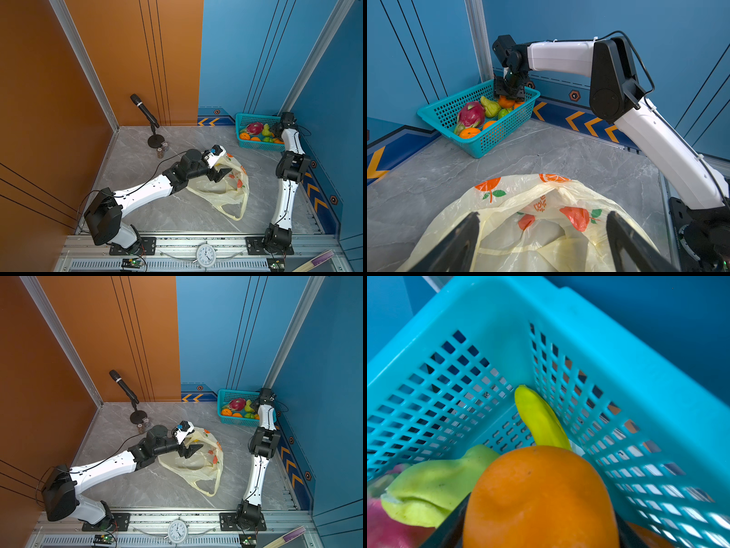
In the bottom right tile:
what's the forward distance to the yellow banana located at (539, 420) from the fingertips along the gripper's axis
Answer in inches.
Around 2.4in.
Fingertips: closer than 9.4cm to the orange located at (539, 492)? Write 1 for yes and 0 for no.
1
